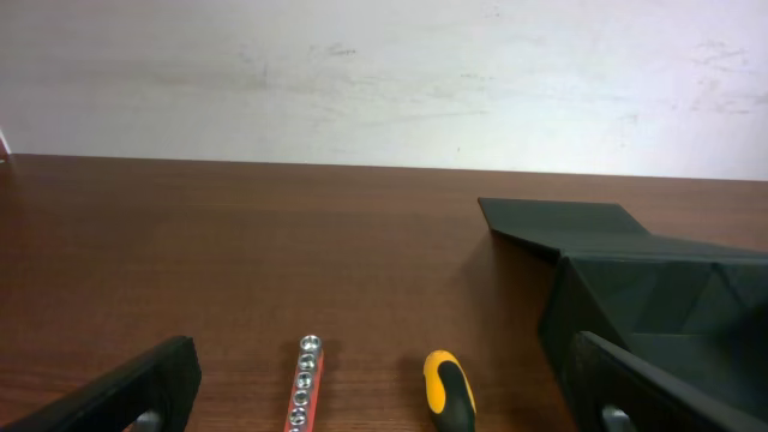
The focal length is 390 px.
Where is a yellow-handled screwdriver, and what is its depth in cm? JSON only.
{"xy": [449, 391], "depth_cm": 24.5}
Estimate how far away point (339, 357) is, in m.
0.30
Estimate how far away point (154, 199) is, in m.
0.49
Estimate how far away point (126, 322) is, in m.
0.32
